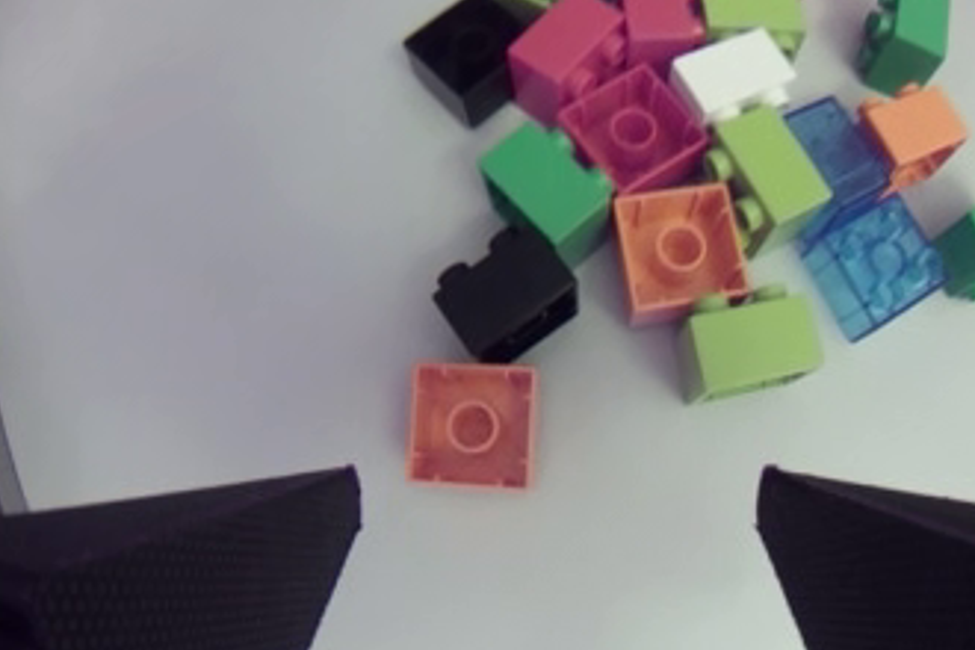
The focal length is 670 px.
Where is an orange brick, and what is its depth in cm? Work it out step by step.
Location: (474, 423)
Opposite edges: (409, 421), (533, 429)
Size in pixels = √((533 − 409)² + (429 − 421)²) = 124 px
Real size ≈ 3.2 cm
Distance from the camera = focal length × real size ÷ size in pixels = 670 × 3.2 ÷ 124 = 17.3 cm
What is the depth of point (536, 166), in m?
0.171
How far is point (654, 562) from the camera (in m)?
0.176
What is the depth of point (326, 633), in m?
0.173
